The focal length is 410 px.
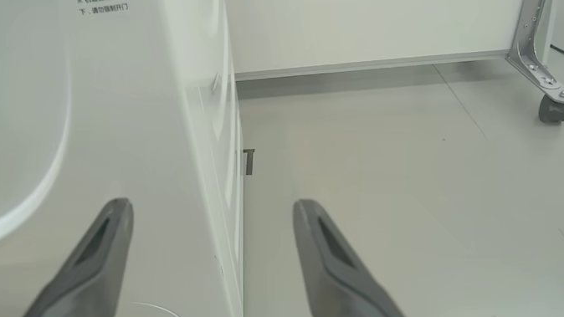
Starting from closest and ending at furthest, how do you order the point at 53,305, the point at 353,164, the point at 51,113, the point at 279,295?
the point at 53,305 → the point at 51,113 → the point at 279,295 → the point at 353,164

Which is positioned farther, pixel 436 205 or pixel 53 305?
pixel 436 205

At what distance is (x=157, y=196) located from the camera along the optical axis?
0.991 feet

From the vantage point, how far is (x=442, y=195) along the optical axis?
0.700 m

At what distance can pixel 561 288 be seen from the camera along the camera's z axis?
56.2cm

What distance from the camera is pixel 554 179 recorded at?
2.380 feet

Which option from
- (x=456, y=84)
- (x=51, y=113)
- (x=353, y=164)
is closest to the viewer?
(x=51, y=113)

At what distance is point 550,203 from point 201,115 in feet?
1.948

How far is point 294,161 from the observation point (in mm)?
780

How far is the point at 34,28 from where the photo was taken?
0.231 meters

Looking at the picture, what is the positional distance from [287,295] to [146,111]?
1.218 feet

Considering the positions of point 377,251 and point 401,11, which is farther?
point 401,11

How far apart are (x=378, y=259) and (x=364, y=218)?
0.078m

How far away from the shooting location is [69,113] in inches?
9.87

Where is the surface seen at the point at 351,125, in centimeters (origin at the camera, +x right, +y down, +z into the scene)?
(13.3, -6.5, 86.9)

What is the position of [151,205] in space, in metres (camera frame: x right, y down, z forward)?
(-0.100, 0.037, 0.307)

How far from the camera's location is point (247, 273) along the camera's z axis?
57.6cm

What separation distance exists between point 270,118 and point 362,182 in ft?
0.859

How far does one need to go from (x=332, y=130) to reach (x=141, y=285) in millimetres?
566

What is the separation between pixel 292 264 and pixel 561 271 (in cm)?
33.4

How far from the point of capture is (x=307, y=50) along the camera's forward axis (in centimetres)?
89.7

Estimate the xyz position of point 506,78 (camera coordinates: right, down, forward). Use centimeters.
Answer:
(47.0, -17.0, 98.5)

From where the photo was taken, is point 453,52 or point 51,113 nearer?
point 51,113
